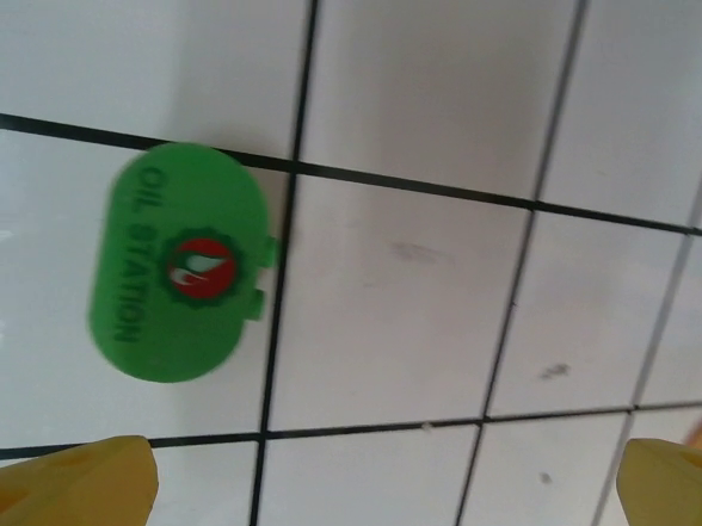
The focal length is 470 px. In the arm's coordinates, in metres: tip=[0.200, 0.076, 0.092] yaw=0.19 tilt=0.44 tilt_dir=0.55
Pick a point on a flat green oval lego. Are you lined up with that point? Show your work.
Flat green oval lego: pixel (179, 280)
Where the gripper would land: (289, 318)
Offset right in the picture: about -0.035 m
Offset up in the picture: about 0.027 m
Picture right, in the arm's axes = (cos(yaw), sin(yaw)) = (cos(0.19), sin(0.19)) = (0.982, 0.189)
Picture up, in the arm's axes = (-sin(yaw), cos(yaw)) = (-0.189, 0.982)
Move = offset right * picture right + offset up * picture up = -0.035 * (0.982, 0.189) + 0.027 * (-0.189, 0.982) = (-0.039, 0.020) m
New position = tip + move = (0.200, 0.076) + (-0.039, 0.020) = (0.161, 0.096) m
Distance to move = sqrt((-0.039)^2 + 0.020^2) = 0.044 m
Lined up (within 0.02 m)? 0.044 >= 0.02, so no
